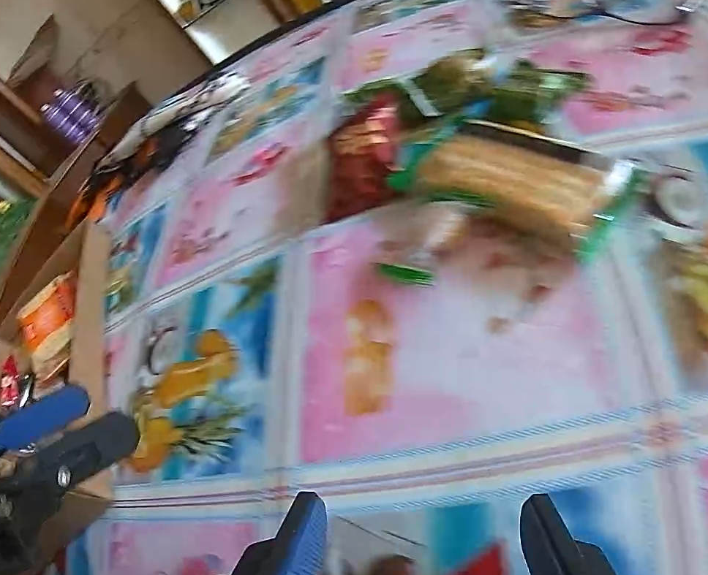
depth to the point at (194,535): 18 cm
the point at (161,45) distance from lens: 146 cm
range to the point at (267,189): 31 cm
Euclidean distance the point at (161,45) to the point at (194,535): 182 cm
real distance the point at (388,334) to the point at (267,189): 17 cm
